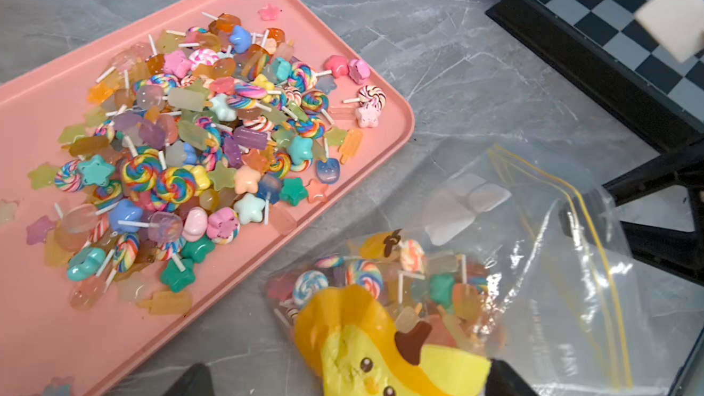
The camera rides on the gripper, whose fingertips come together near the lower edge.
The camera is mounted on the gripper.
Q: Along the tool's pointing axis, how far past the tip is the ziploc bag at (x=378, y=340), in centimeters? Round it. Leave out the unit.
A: 8
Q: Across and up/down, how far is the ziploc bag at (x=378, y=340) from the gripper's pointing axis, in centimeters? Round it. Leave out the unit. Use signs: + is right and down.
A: 2, 8
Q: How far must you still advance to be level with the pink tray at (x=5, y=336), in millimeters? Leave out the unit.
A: 105
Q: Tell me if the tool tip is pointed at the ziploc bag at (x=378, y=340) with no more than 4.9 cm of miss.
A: No
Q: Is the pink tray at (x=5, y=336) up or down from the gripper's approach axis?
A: down
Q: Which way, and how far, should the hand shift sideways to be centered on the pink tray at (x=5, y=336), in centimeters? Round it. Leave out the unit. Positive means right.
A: -23
